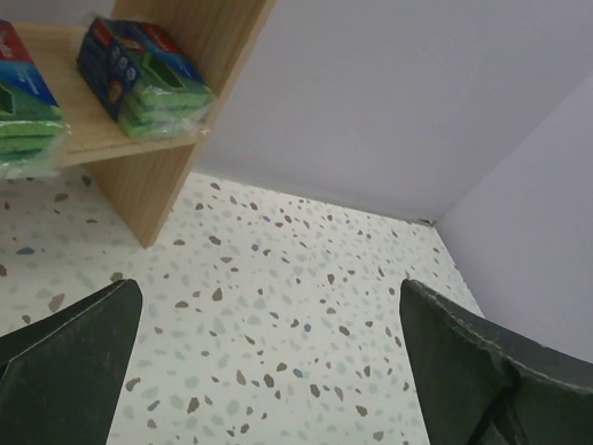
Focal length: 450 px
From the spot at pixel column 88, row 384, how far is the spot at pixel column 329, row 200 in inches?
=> 34.5 inches
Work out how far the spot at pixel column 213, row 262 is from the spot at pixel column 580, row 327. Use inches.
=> 27.1 inches
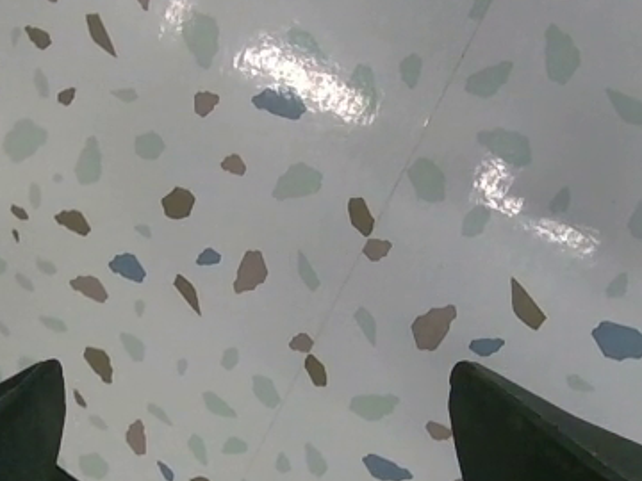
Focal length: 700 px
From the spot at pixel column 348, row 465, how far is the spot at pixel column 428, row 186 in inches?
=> 4.8 inches
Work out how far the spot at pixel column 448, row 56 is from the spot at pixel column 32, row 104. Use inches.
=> 6.7 inches
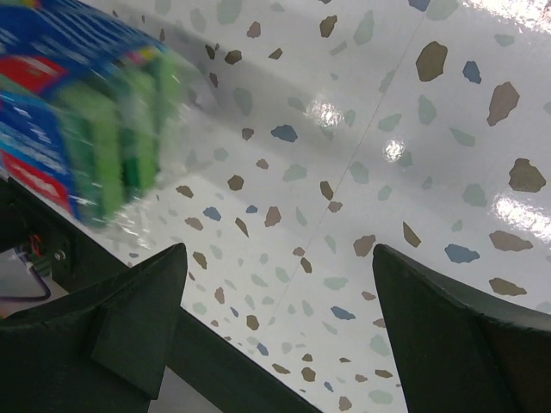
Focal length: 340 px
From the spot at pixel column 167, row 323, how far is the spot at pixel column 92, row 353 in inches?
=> 1.9 inches
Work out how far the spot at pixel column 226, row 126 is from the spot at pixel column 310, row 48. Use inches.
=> 3.2 inches
